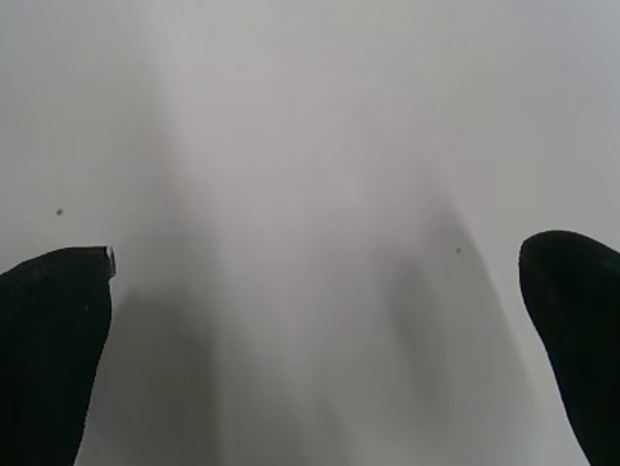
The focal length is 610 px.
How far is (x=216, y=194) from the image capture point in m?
0.12

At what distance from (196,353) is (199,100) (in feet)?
0.20

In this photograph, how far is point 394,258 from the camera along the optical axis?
12.4 centimetres

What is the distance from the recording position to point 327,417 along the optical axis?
10.5 centimetres

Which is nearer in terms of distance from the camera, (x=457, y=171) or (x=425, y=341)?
(x=425, y=341)

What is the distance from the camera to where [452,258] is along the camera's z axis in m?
0.13

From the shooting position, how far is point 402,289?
0.12m

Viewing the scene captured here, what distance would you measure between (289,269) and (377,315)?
1.9 cm

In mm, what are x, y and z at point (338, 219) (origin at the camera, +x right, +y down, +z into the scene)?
(6, -3, 127)

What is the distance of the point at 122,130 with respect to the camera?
127mm

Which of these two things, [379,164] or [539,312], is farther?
[379,164]

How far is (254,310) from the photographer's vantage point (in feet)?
0.37

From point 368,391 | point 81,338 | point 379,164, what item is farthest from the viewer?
point 379,164

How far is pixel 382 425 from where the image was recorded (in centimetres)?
10.6

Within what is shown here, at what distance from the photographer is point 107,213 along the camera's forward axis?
0.12 meters

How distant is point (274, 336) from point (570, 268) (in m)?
0.05

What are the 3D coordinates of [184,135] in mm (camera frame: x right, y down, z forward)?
(-27, -21, 131)

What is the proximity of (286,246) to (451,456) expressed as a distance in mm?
49

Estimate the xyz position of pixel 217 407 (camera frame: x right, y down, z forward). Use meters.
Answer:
(-0.016, 0.029, 0.102)

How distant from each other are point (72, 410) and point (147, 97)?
75mm

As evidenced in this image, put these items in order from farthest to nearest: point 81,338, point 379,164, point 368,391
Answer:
1. point 379,164
2. point 368,391
3. point 81,338

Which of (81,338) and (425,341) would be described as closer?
(81,338)
